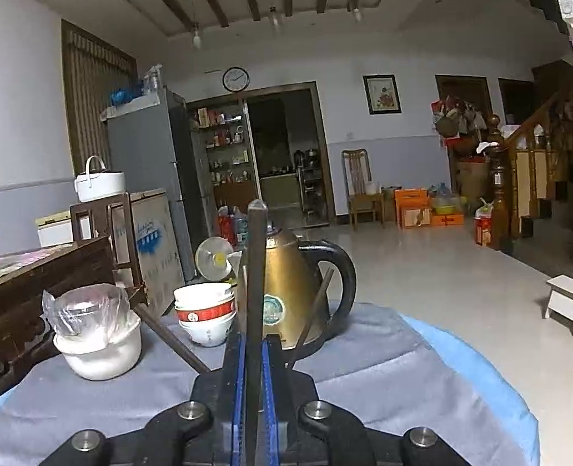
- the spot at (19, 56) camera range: 158 centimeters.
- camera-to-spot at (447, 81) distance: 436 centimeters.
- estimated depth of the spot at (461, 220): 393 centimeters.
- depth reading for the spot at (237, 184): 472 centimeters.
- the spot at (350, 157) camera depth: 457 centimeters.
